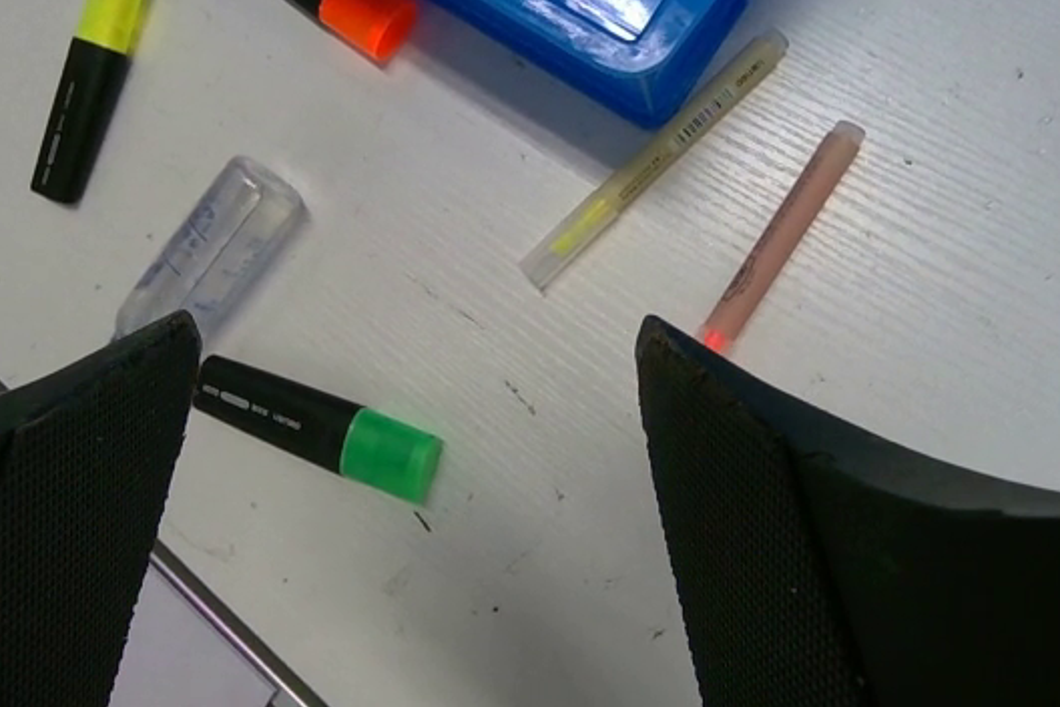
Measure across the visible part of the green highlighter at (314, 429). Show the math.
Physical span ≈ 2.6 cm
Endpoints: (304, 458), (328, 394)
Apparent span = √((328 - 304)² + (458 - 394)²) = 68 px
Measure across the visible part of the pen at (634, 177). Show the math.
Physical span ≈ 11.8 cm
Endpoints: (529, 278), (781, 36)
Apparent span = √((781 - 529)² + (278 - 36)²) = 349 px
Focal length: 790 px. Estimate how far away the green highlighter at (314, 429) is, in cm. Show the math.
Distance = focal length × physical span / apparent span = 790 × 2.6 / 68 = 30.2 cm
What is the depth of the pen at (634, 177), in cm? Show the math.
Distance = focal length × physical span / apparent span = 790 × 11.8 / 349 = 26.7 cm
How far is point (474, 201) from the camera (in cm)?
30.0
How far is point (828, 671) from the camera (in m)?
0.07
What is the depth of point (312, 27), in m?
0.33
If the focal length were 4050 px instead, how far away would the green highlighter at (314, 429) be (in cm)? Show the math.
Distance = focal length × physical span / apparent span = 4050 × 2.6 / 68 = 154.9 cm
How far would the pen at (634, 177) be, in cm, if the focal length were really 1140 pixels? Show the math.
Distance = focal length × physical span / apparent span = 1140 × 11.8 / 349 = 38.5 cm
